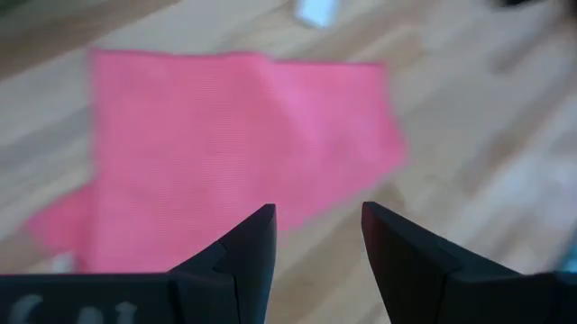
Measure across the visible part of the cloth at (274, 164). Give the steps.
True size: about 28.4 cm
Endpoints: (96, 160), (393, 167)
Size in the image = sqrt((393 - 96)^2 + (167 - 160)^2) = 297 px
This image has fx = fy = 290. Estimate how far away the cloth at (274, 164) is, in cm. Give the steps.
Depth = focal length * true size / size in the image = 290 * 28.4 / 297 = 27.7 cm
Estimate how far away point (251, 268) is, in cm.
6.8
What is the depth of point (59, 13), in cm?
23.9
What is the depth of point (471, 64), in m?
0.380
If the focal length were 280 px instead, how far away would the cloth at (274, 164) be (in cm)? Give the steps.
Depth = focal length * true size / size in the image = 280 * 28.4 / 297 = 26.8 cm
